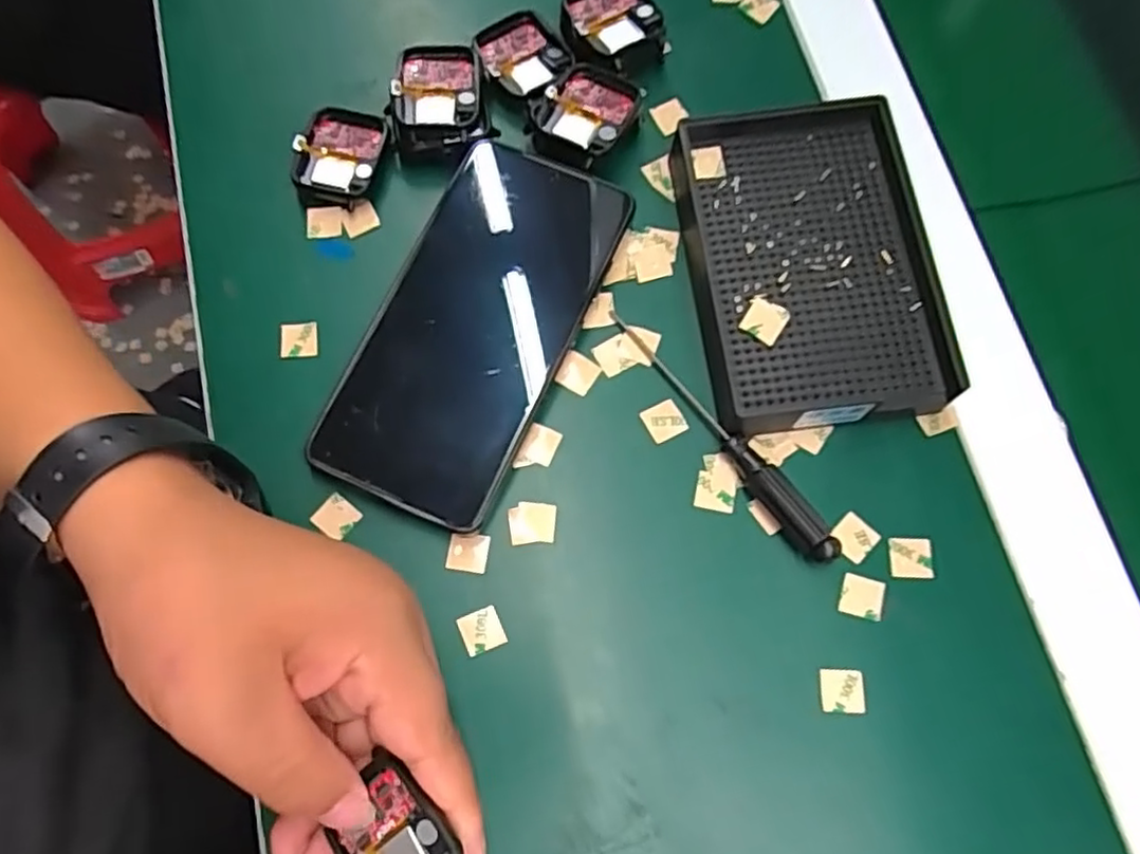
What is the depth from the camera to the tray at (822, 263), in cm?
29.8
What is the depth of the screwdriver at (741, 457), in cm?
28.2
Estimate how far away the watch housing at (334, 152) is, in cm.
31.9
